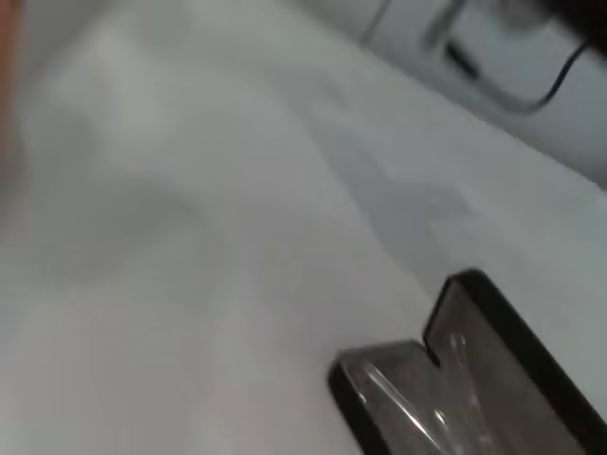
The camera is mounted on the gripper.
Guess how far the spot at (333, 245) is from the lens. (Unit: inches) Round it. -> ~14 in
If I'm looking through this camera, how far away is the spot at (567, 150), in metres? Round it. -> ~0.72 m
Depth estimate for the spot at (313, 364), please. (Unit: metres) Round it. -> ~0.28 m
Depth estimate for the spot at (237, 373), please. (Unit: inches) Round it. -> ~10 in
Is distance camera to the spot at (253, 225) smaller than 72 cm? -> yes
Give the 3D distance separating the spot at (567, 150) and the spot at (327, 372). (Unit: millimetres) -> ~570 mm
